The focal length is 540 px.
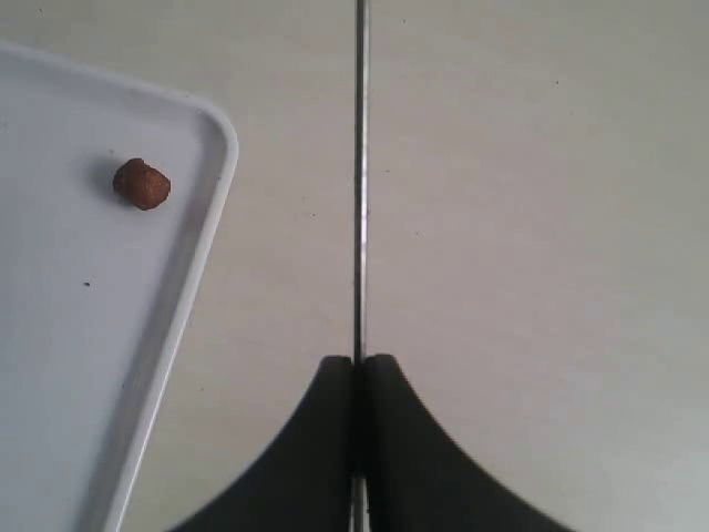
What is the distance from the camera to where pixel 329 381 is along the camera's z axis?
0.102 meters

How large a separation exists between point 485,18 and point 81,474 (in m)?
0.344

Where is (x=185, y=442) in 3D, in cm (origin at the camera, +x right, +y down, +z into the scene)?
(-7.7, 9.1, 25.3)

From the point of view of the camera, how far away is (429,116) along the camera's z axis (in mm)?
330

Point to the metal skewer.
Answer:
[359, 167]

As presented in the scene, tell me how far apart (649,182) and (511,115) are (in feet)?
0.323

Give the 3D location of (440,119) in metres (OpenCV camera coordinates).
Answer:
(0.053, -0.076, 0.331)

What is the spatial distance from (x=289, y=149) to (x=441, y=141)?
91 millimetres

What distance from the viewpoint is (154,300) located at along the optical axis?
266 mm

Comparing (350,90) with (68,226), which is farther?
(350,90)

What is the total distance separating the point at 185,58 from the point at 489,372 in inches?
9.49

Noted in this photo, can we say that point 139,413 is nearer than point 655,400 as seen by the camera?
Yes

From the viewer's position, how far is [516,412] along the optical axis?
289mm

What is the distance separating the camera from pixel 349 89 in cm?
32.4

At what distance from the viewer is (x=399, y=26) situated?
345 mm

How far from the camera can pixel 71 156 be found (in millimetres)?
278

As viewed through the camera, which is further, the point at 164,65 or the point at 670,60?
the point at 670,60

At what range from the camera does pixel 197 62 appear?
0.310 meters
